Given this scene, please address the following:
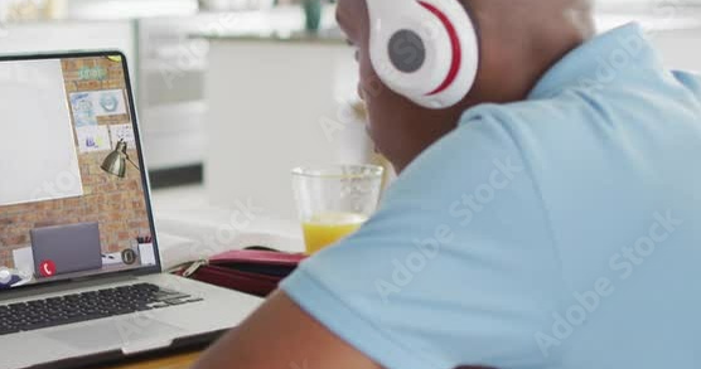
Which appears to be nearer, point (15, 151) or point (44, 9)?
point (15, 151)

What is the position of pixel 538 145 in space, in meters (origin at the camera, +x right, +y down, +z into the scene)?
(0.12, -0.02, 0.80)

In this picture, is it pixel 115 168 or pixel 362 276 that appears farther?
pixel 115 168

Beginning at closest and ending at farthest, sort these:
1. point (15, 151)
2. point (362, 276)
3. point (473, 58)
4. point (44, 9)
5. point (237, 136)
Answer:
point (362, 276)
point (473, 58)
point (15, 151)
point (237, 136)
point (44, 9)

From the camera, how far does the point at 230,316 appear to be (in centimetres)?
118

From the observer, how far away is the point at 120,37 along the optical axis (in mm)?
6310

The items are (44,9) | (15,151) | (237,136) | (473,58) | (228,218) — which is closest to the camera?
(473,58)

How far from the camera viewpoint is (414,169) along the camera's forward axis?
814 millimetres

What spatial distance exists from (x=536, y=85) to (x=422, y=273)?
8.8 inches

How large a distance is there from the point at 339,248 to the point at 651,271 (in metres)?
0.21

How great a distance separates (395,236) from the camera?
773 mm

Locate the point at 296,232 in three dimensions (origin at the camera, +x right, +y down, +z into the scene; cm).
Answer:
(-7, 7, 171)

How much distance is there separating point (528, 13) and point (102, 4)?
5741mm

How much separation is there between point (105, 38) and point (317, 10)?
1.44 meters

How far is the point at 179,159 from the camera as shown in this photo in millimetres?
6619

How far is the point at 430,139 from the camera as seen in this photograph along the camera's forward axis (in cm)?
103

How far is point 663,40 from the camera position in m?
5.16

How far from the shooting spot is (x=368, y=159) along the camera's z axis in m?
5.00

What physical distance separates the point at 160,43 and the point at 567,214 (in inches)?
229

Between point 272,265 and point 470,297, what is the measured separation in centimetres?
57

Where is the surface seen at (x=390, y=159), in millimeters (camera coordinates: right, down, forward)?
(33, -21, 1034)

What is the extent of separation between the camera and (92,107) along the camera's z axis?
1297mm

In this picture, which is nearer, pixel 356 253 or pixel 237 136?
pixel 356 253
